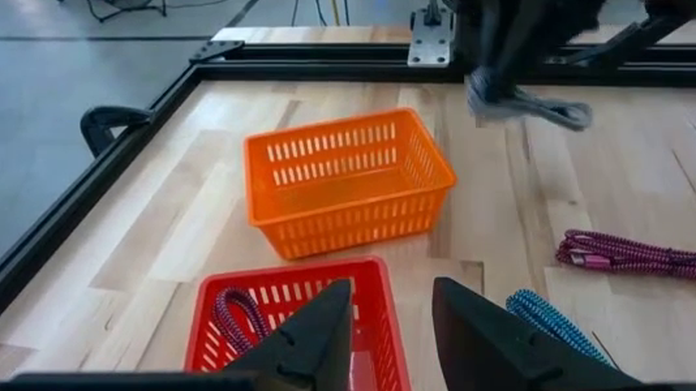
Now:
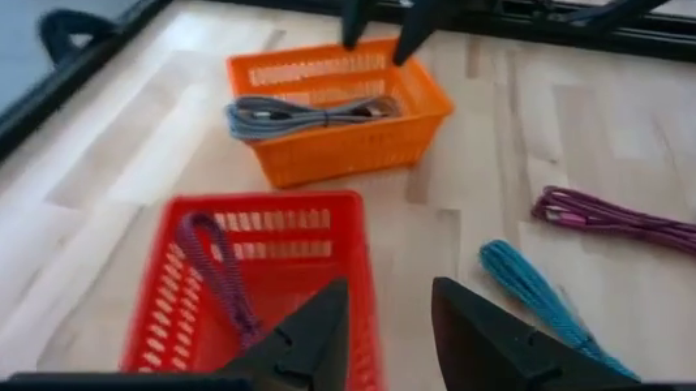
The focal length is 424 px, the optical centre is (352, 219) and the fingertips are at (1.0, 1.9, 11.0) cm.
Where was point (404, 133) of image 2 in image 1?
[416, 203]
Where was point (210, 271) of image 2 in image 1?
[244, 344]
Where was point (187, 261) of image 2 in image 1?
[223, 337]
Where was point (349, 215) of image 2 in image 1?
[374, 280]
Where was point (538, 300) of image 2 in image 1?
[563, 339]
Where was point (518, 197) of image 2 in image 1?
[541, 243]
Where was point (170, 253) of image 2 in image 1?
[208, 331]
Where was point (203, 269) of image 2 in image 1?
[240, 344]
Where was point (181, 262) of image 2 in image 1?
[218, 339]
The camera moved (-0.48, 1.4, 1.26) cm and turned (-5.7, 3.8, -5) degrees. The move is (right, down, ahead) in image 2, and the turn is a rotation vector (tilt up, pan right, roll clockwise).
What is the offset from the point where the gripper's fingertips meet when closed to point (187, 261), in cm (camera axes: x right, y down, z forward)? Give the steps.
Match in image 1: (223, 337)
Lens distortion: small
Without the rotation = (223, 337) rotated by (5.7, -3.8, 5) degrees = (187, 282)
Disparity in y = 282 − 261 = 21 px
Pixels from centre = 282 − 219 = 63 px
Depth = (focal length × move down − pixels from centre × move ahead) / disparity = (424 × 1.4 − 63 × 1.26) / 21 = (593.6 − 79.38) / 21 = 514.22 / 21 = 24.5 cm
Right of the camera = (x − centre x) × depth / focal length = (187 − 352) × 24.5 / 424 = -9.5 cm
Down from the camera = (y − centre y) × depth / focal length = (261 − 219) × 24.5 / 424 = 2.4 cm
From the fingertips = (right, down, depth) − fingertips = (-9.5, 2.4, 24.5) − (1.0, 1.9, 11.0) = (-10.5, 0.5, 13.5) cm
Between the fingers? no
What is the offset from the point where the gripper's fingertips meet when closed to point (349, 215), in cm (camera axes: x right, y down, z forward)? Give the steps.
Match in image 1: (374, 280)
Lens distortion: small
Without the rotation = (374, 280) rotated by (5.7, -3.8, 5) degrees = (342, 238)
Disparity in y = 238 − 215 = 23 px
Pixels from centre = 238 − 219 = 19 px
Depth = (focal length × move down − pixels from centre × move ahead) / disparity = (424 × 1.4 − 19 × 1.26) / 23 = (593.6 − 23.94) / 23 = 569.66 / 23 = 24.8 cm
Right of the camera = (x − centre x) × depth / focal length = (349 − 352) × 24.8 / 424 = -0.2 cm
Down from the camera = (y − centre y) × depth / focal length = (215 − 219) × 24.8 / 424 = -0.2 cm
From the fingertips = (right, down, depth) − fingertips = (-0.2, -0.2, 24.8) − (1.0, 1.9, 11.0) = (-1.2, -2.1, 13.8) cm
Between the fingers? no
